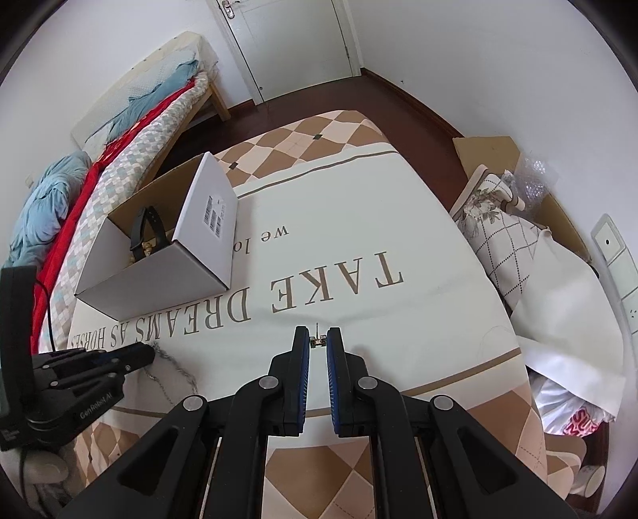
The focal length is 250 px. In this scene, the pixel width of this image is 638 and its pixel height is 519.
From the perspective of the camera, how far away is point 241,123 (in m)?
1.546

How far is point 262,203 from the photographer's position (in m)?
0.246

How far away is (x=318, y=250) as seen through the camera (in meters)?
0.196

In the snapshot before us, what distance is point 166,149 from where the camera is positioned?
0.808 m

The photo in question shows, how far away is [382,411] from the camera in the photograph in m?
0.060

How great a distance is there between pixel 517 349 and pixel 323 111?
1.591 m

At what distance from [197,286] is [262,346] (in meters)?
0.074

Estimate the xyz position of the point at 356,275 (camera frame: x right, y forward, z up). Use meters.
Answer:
(0.028, 0.176, -0.003)

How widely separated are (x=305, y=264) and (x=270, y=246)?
40 mm

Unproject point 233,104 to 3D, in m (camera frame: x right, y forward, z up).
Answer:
(-0.722, 1.671, 1.431)

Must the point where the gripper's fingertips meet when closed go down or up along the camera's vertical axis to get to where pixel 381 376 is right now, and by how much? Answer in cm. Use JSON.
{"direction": "down", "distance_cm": 2.7}

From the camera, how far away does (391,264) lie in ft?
0.571

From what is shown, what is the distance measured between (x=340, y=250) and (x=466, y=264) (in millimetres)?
99

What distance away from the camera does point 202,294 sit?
0.196m

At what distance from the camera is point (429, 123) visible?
1001 mm

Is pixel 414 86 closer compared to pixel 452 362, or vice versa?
pixel 452 362

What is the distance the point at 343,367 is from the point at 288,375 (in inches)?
0.79

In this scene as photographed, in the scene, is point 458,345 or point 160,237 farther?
point 160,237

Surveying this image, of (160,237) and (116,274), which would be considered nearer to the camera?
(116,274)

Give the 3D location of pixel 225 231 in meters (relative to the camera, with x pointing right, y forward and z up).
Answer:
(-0.084, 0.212, 0.037)

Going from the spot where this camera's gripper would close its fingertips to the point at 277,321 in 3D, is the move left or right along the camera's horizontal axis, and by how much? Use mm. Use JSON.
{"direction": "left", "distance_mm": 30}

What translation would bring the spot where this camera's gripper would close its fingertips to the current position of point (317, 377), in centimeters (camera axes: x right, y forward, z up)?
(-0.1, 1.8, -3.1)

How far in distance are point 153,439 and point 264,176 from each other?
278mm

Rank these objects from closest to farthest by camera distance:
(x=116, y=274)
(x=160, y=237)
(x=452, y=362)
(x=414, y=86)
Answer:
(x=452, y=362)
(x=116, y=274)
(x=160, y=237)
(x=414, y=86)

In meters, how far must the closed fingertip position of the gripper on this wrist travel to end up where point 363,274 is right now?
0.066

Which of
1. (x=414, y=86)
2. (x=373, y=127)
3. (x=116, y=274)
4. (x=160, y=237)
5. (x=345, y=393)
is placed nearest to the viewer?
(x=345, y=393)

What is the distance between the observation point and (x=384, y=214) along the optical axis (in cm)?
19.9
